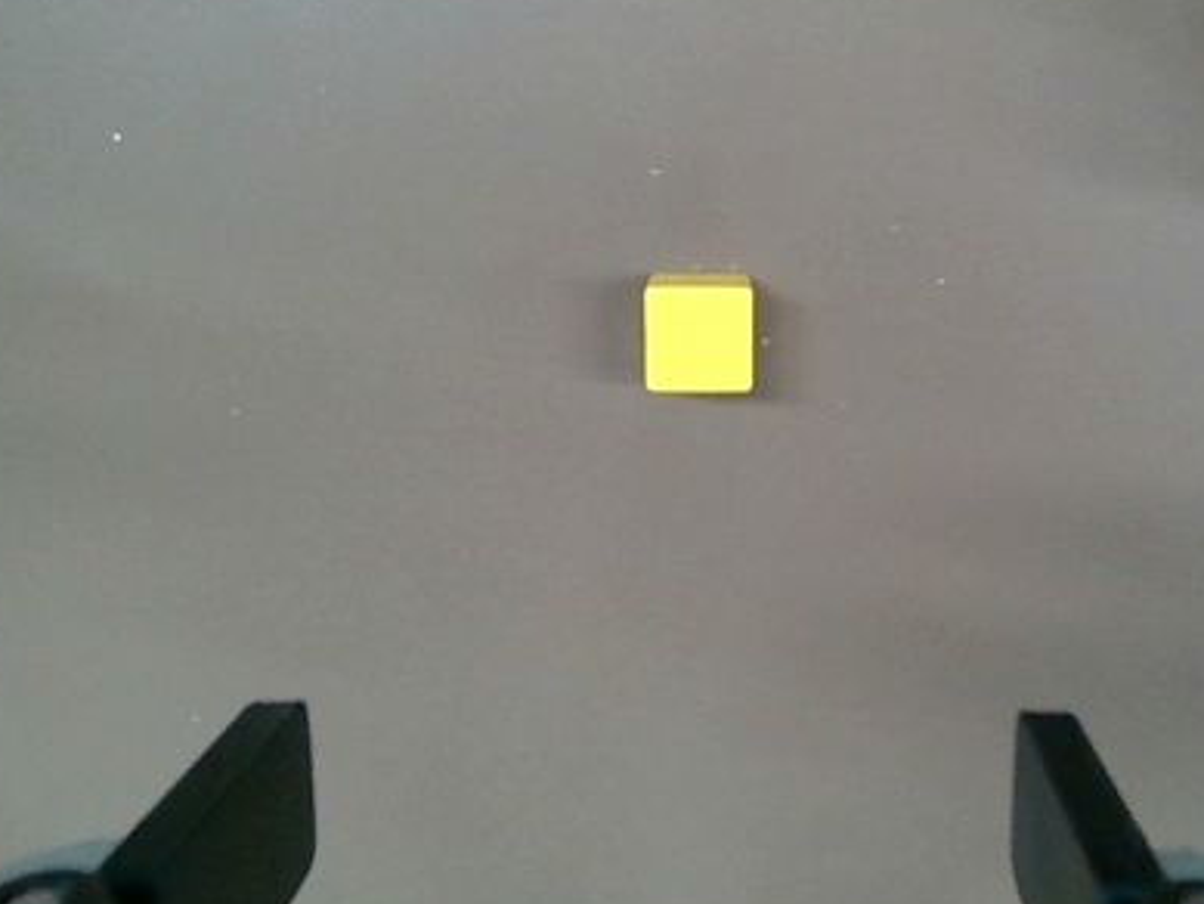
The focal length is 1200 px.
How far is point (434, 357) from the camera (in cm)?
60.4
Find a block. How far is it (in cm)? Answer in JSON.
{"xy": [701, 335], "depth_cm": 55.3}
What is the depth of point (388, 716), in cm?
63.2
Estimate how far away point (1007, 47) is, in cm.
58.1
